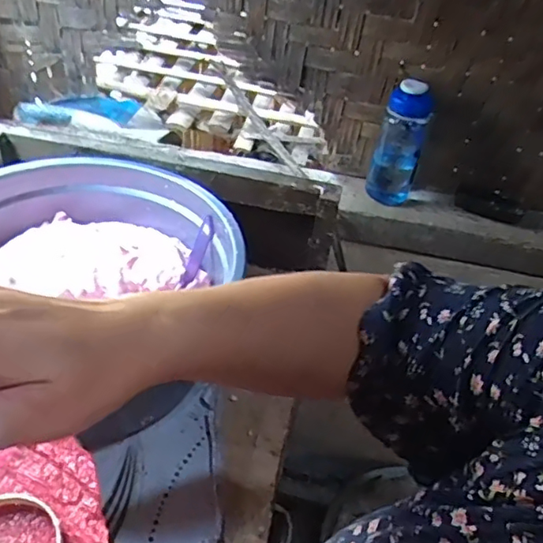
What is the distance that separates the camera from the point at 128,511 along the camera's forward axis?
0.638 m

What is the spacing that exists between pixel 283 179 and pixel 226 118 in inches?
11.74

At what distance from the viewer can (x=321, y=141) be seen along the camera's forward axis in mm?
1023

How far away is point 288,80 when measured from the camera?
91.0 cm

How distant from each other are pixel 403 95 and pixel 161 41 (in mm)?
718

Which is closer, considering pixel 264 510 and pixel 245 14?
pixel 264 510

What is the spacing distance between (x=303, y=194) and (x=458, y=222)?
0.278 meters

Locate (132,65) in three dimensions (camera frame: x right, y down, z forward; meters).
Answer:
(-0.288, -0.428, 1.180)

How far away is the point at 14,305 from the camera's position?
22.2 cm

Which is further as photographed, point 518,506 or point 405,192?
point 405,192

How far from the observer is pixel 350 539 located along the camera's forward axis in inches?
13.53

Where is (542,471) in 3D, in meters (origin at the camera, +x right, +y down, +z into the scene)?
(0.120, 0.088, 0.251)

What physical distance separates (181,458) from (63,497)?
10.77 inches

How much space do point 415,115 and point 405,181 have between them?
0.110 m

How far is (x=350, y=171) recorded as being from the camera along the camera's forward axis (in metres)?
0.990

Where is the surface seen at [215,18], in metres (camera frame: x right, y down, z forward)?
(-0.087, -0.391, 0.878)

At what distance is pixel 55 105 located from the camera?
102.2cm

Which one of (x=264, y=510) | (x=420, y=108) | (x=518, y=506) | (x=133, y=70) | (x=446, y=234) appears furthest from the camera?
(x=133, y=70)

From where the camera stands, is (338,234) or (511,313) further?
(338,234)

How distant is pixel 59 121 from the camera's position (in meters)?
1.040

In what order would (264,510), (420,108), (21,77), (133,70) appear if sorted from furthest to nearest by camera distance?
(133,70)
(21,77)
(420,108)
(264,510)

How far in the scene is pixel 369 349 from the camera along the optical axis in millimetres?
338

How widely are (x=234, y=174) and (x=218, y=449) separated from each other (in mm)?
387
